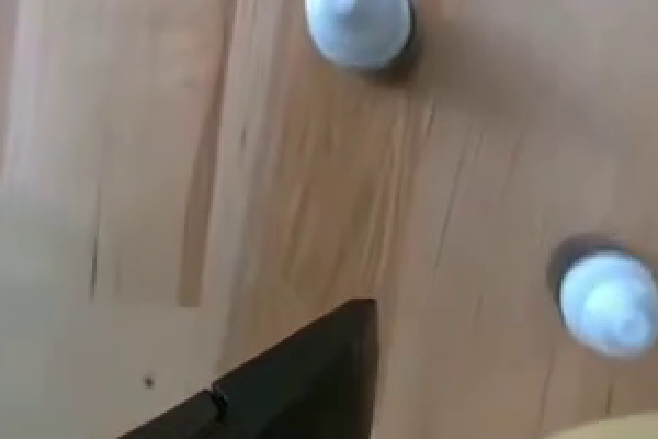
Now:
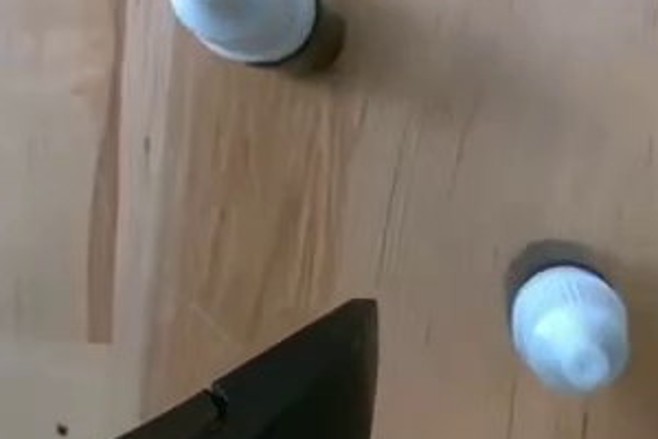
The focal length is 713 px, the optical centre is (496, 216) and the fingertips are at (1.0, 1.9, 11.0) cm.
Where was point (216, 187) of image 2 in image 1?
[301, 172]
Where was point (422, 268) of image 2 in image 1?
[477, 251]
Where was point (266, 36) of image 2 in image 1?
[374, 46]
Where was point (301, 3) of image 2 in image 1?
[403, 21]
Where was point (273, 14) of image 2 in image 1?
[382, 29]
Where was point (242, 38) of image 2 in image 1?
[355, 47]
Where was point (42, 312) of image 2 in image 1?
[140, 278]
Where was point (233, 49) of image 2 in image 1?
[345, 56]
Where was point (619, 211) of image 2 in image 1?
[650, 213]
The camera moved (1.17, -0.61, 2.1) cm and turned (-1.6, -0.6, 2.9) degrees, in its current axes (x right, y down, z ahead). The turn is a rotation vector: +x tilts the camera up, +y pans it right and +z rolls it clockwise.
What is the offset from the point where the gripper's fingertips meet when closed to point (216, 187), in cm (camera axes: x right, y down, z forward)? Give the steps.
Match in image 1: (301, 172)
Lens distortion: small
Corrected for the turn = (301, 172) rotated by (1.6, 0.6, -2.9) degrees = (306, 162)
Disparity in x = 306 - 216 = 90 px
Pixels from centre = 306 - 496 = -190 px
Depth = (focal length * move right - pixels from centre * move ahead) / disparity = (713 * 1.17 - (-190) * 2.1) / 90 = (834.21 - (-399)) / 90 = 1233.21 / 90 = 13.7 cm
Right of the camera = (x - centre x) * depth / focal length = (216 - 496) * 13.7 / 713 = -5.4 cm
Down from the camera = (y - centre y) * depth / focal length = (187 - 216) * 13.7 / 713 = -0.6 cm
From the fingertips = (right, down, depth) - fingertips = (-5.4, -0.6, 13.7) - (1.0, 1.9, 11.0) = (-6.4, -2.5, 2.7) cm
Is that point where the fingertips would close? no
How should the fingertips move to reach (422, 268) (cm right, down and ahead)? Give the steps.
Match in image 1: (477, 251)
Lens distortion: small
Corrected for the turn = (477, 251) rotated by (1.6, 0.6, -2.9) degrees = (486, 232)
Disparity in x = 486 - 422 = 64 px
Pixels from centre = 486 - 496 = -10 px
Depth = (focal length * move right - pixels from centre * move ahead) / disparity = (713 * 1.17 - (-10) * 2.1) / 64 = (834.21 - (-21)) / 64 = 855.21 / 64 = 13.4 cm
Right of the camera = (x - centre x) * depth / focal length = (422 - 496) * 13.4 / 713 = -1.4 cm
Down from the camera = (y - centre y) * depth / focal length = (268 - 216) * 13.4 / 713 = 1.0 cm
From the fingertips = (right, down, depth) - fingertips = (-1.4, 1.0, 13.4) - (1.0, 1.9, 11.0) = (-2.4, -0.9, 2.4) cm
Is that point where the fingertips would close? no
